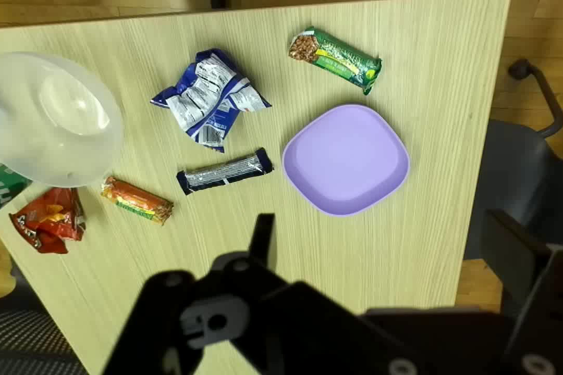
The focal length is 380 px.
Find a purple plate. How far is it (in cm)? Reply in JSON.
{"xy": [347, 157], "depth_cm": 63.7}
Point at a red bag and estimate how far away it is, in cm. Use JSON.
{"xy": [52, 219], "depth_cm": 65.2}
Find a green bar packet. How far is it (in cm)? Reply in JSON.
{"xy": [338, 58], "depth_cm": 52.6}
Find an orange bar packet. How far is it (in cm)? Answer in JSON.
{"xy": [137, 200], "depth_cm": 66.8}
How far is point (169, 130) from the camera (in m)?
0.621
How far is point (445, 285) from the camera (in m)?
0.797
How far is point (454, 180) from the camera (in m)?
0.659
